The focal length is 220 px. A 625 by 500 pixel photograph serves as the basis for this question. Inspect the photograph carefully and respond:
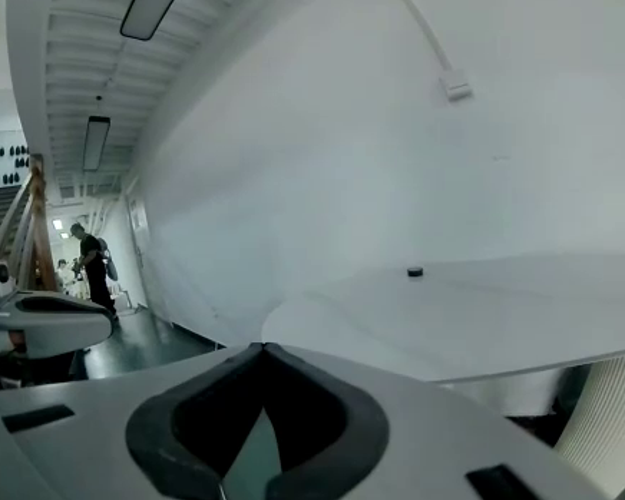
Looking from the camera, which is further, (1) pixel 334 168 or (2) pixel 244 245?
(2) pixel 244 245

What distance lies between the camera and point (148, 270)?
243.7 cm

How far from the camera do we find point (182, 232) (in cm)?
166.4

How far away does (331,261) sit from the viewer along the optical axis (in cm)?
97.3

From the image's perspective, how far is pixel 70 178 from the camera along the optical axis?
1831mm

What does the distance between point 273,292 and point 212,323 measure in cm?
86.0

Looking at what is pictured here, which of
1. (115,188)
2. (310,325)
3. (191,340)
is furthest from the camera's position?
(115,188)

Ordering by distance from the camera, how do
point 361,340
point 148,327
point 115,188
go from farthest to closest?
1. point 115,188
2. point 148,327
3. point 361,340

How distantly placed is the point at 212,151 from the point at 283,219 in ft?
2.455

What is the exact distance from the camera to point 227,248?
4.448ft

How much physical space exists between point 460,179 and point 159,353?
2545 mm

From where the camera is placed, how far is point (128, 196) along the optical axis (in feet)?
8.275

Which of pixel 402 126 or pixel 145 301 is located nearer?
pixel 402 126

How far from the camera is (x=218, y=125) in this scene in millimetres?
1183

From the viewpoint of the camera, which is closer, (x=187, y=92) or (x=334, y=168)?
(x=334, y=168)

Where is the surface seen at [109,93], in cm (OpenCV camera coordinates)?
(-178.4, -147.0, 113.9)

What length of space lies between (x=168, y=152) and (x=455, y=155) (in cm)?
211.7

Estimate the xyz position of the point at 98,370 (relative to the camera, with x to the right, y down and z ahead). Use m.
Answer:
(-1.958, 1.225, 1.280)

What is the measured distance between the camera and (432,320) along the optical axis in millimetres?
426

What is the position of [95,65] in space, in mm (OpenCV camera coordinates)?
(-1590, -1470, 789)

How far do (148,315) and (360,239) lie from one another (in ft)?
11.518

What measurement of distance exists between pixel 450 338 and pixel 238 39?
5.633 ft

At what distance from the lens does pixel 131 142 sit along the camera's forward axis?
79.82 inches
